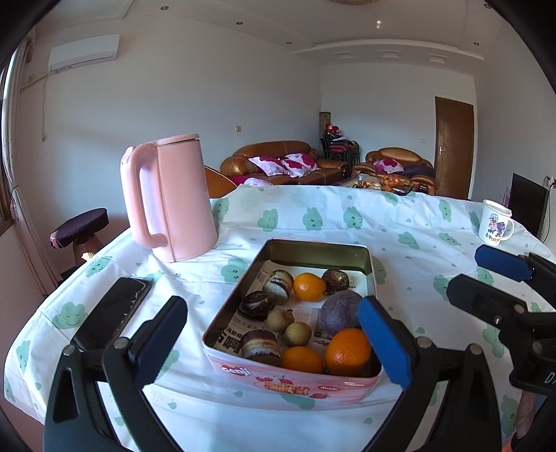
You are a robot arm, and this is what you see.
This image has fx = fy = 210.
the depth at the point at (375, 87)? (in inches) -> 126.9 in
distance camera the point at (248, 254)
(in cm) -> 35.3 cm
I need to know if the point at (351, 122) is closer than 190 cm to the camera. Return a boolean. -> false
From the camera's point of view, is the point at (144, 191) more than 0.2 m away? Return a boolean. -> true
